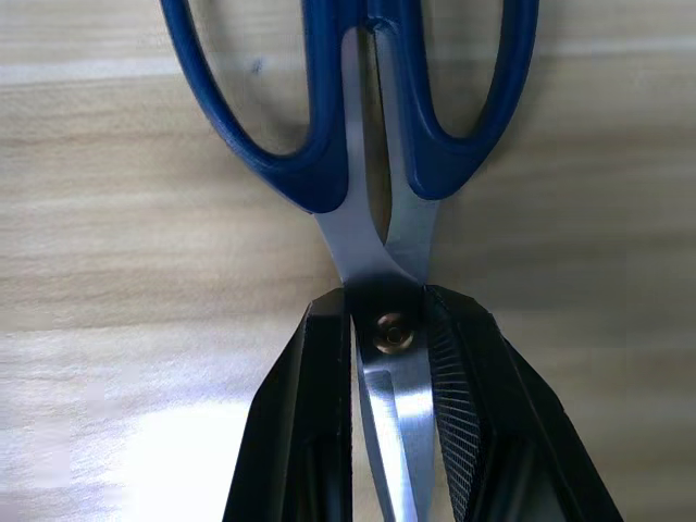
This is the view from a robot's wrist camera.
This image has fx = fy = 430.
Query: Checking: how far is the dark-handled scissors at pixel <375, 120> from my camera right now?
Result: About 0.10 metres.
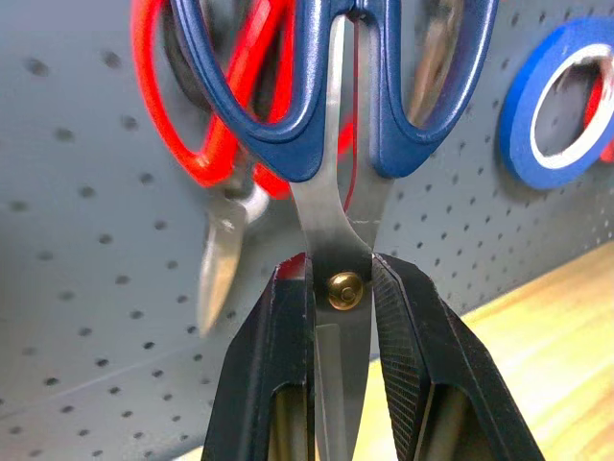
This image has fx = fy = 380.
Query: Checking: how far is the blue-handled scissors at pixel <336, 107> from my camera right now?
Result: About 0.08 metres.
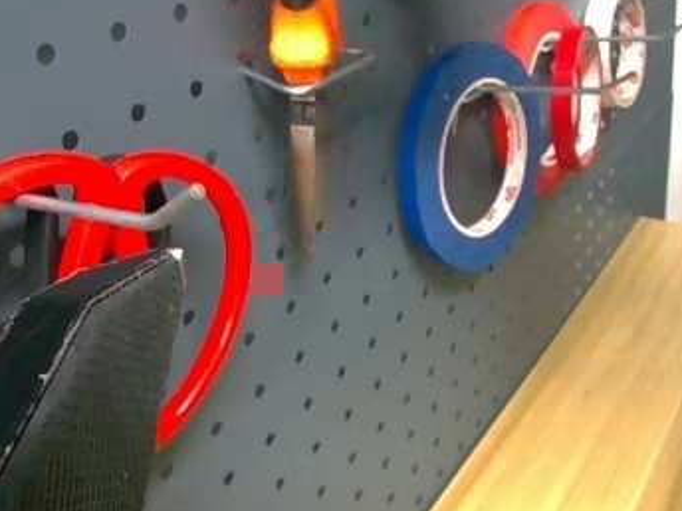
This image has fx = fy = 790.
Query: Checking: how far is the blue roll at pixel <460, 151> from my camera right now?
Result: About 0.38 metres.
